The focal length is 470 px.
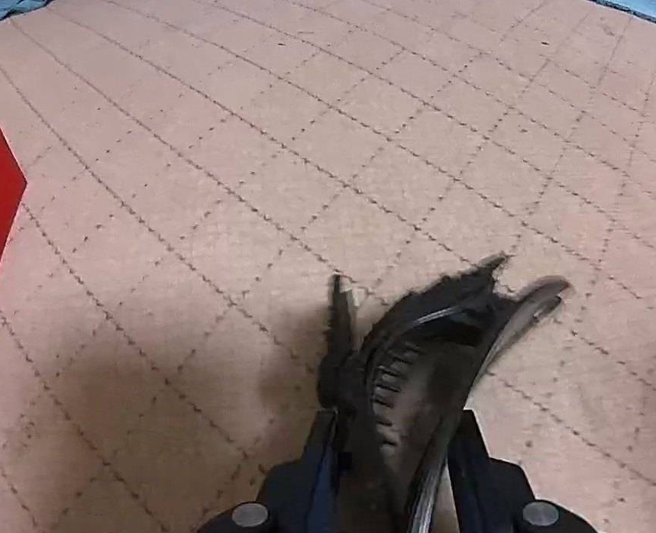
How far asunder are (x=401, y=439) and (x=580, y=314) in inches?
3.22

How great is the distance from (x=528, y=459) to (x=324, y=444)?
0.222 ft

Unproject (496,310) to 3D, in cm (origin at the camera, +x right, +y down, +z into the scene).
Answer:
(4.9, 1.3, 13.2)

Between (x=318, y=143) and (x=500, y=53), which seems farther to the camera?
(x=500, y=53)

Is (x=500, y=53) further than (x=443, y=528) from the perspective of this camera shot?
Yes

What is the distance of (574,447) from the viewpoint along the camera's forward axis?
4.89 inches

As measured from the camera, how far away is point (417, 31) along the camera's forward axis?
0.845 feet

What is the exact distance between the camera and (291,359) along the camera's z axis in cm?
14.4

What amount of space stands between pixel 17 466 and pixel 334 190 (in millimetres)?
154

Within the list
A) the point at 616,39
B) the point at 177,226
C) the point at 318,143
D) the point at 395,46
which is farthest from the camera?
the point at 616,39

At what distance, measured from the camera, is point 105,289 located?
0.157 meters

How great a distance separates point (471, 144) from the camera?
0.201m

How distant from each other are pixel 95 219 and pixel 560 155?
0.687 feet

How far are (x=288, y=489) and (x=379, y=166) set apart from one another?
0.456ft

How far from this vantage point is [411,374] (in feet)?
0.452

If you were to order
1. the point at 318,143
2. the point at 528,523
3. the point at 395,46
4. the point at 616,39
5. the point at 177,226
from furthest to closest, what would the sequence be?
the point at 616,39, the point at 395,46, the point at 318,143, the point at 177,226, the point at 528,523

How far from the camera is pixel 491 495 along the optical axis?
79 millimetres

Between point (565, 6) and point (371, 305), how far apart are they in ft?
1.073

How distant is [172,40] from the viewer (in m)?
0.254

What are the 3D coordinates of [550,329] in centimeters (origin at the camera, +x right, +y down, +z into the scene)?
(7.7, 2.1, 14.9)

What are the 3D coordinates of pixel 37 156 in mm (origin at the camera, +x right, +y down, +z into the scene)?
(-148, -57, 200)

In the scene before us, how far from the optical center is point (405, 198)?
182 millimetres

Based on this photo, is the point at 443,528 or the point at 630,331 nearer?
the point at 443,528
